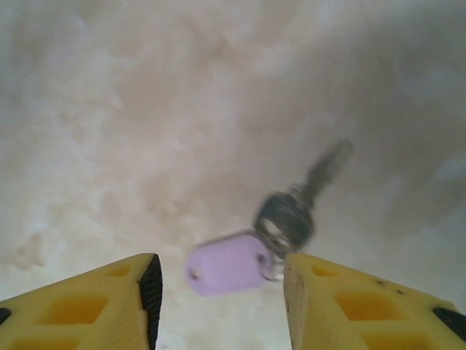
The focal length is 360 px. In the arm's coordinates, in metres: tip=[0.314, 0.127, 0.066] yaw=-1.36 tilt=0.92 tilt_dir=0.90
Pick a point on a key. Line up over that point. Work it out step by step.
Key: pixel (287, 218)
Going straight down, the gripper lands at: (315, 252)
Error right in the image ~ -0.011 m
Error up in the image ~ 0.012 m
Image right, in the arm's axes = (cos(yaw), sin(yaw)) = (cos(-1.36), sin(-1.36)) = (0.209, -0.978)
Image up, in the arm's axes = (-sin(yaw), cos(yaw)) = (0.978, 0.209)
Move = error right * image right + error up * image up = -0.011 * (0.209, -0.978) + 0.012 * (0.978, 0.209) = (0.009, 0.013) m
Target = tip + move = (0.314, 0.127) + (0.009, 0.013) = (0.323, 0.140) m
Distance to move = sqrt(0.009**2 + 0.013**2) = 0.016 m
Lined up before moving (within 0.02 m)? 0.016 < 0.02, so yes
